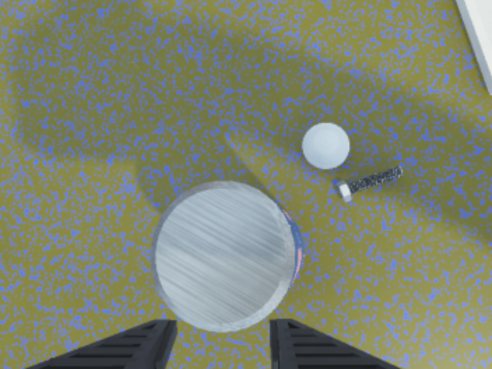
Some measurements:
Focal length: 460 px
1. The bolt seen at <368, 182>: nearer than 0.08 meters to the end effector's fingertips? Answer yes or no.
No
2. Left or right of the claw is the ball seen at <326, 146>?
Right
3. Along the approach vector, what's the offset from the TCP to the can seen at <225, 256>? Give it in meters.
Around 0.067 meters
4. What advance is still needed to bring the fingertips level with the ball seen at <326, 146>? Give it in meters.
Around 0.166 meters
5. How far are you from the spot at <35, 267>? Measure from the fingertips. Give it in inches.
Around 10.2 inches
